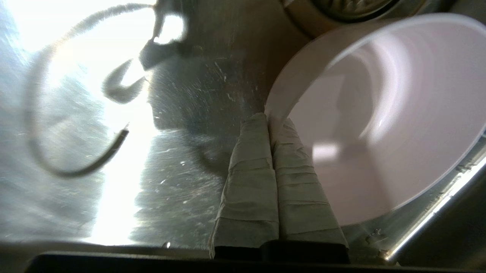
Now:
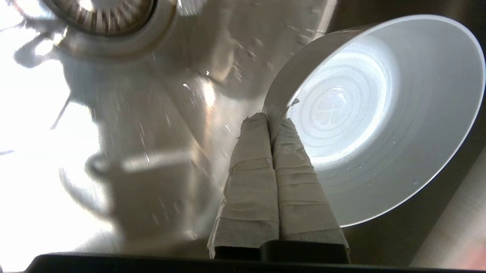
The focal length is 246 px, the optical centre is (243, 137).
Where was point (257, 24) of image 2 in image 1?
out of view
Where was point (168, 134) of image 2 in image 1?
[369, 148]
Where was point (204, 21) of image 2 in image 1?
out of view
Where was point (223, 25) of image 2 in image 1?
out of view
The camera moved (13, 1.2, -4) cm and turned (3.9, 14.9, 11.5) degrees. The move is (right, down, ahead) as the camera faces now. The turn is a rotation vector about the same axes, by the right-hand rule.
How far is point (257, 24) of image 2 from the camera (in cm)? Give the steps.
Same point in image 1: out of view, so can't triangulate
Depth ≈ 26.0 cm
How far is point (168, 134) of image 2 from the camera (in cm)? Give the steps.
Same point in image 1: (369, 148)
Lens distortion: small
With the camera's turn undone = (369, 148) rotated by (-3.9, -14.9, -11.5) degrees = (298, 146)
Disparity in x = 298 - 168 = 130 px
Pixels from centre = 298 - 243 = 55 px
Depth = (focal length × move right - pixels from centre × move ahead) / disparity = (246 × 13 - 55 × (-4)) / 130 = (3198 - (-220)) / 130 = 3418 / 130 = 26.3 cm
